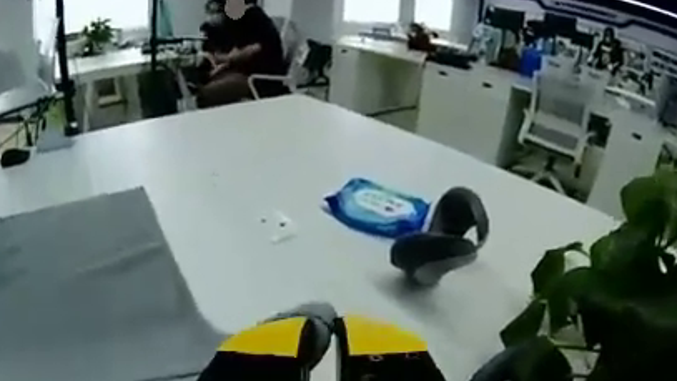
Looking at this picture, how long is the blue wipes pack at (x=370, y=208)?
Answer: 16.1 cm
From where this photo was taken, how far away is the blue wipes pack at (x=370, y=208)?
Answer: 59.5 cm
